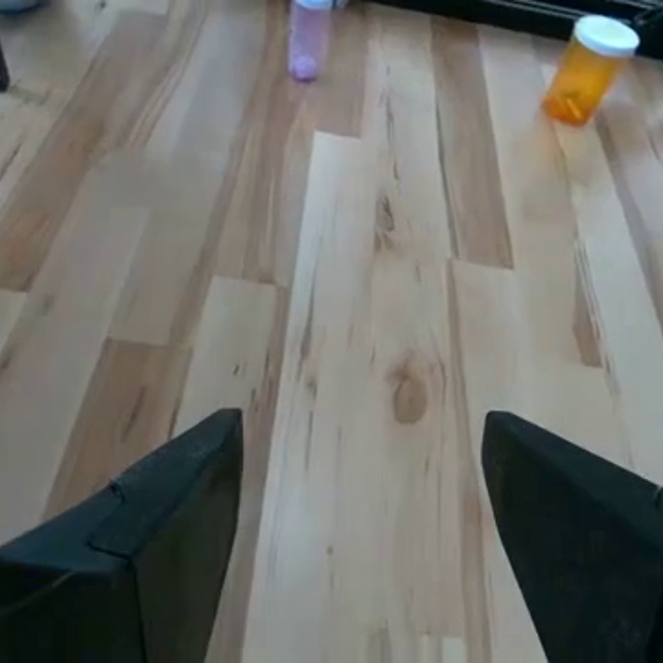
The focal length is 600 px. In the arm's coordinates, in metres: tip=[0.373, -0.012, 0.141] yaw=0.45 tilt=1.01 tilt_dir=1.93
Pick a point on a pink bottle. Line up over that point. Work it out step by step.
Pink bottle: at (312, 37)
Spot straight below the gripper: (289, 630)
Offset right in the picture ≈ 0.000 m
Offset up in the picture ≈ 0.383 m
Picture right, in the arm's axes = (cos(yaw), sin(yaw)) = (cos(0.45), sin(0.45)) = (0.900, 0.435)
Picture up, in the arm's axes = (-sin(yaw), cos(yaw)) = (-0.435, 0.900)
Move = offset right * picture right + offset up * picture up = 0.000 * (0.900, 0.435) + 0.383 * (-0.435, 0.900) = (-0.167, 0.345) m
Target = tip + move = (0.373, -0.012) + (-0.167, 0.345) = (0.206, 0.333) m
Distance to move = sqrt((-0.167)^2 + 0.345^2) = 0.383 m
Lined up before the move (within 0.02 m)? 0.383 >= 0.02, so no
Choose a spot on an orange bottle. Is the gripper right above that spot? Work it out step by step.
Orange bottle: at (586, 69)
Spot straight below the gripper: (289, 630)
Offset right in the picture ≈ 0.205 m
Offset up in the picture ≈ 0.375 m
Picture right, in the arm's axes = (cos(yaw), sin(yaw)) = (cos(0.45), sin(0.45)) = (0.900, 0.435)
Picture up, in the arm's axes = (-sin(yaw), cos(yaw)) = (-0.435, 0.900)
Move = offset right * picture right + offset up * picture up = 0.205 * (0.900, 0.435) + 0.375 * (-0.435, 0.900) = (0.021, 0.427) m
Target = tip + move = (0.373, -0.012) + (0.021, 0.427) = (0.394, 0.415) m
Distance to move = sqrt(0.021^2 + 0.427^2) = 0.428 m
Lined up (within 0.02 m)? 0.428 >= 0.02, so no
